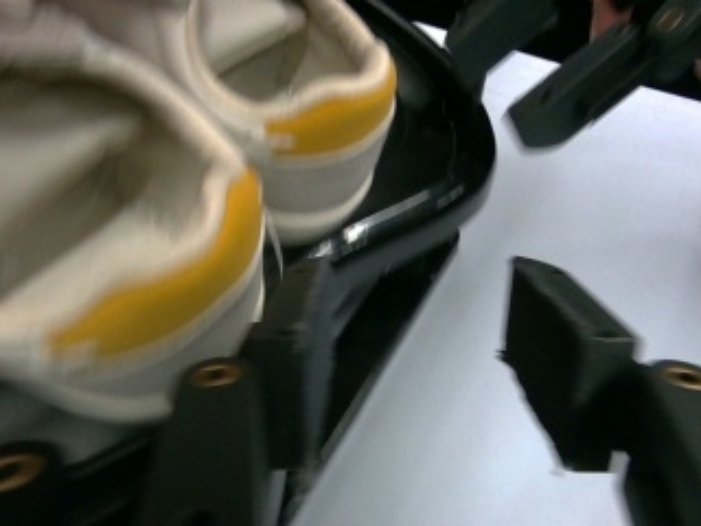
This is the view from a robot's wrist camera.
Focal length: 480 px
(1) From the camera, how far is pixel (430, 450) in centimeters?
Solution: 23.1 cm
(2) How far from the camera would you say pixel (119, 454) is in centimeters?
Solution: 6.2 cm
(3) Along the viewing direction, how far away is pixel (585, 435) in centimeters?
Solution: 7.4 cm
(4) What's the depth to pixel (382, 314) in centimeters?
Solution: 26.5 cm
(5) depth check: pixel (559, 172) beyond pixel (288, 307)? Reply YES or NO.
Solution: YES
(6) Tell me how far into the scene pixel (312, 494) sits, measured from the camera. I need it in centimeters.
Solution: 22.3 cm
(7) how far is pixel (559, 172) from pixel (382, 314) in real life
I need it in centimeters.
Solution: 18.1 cm
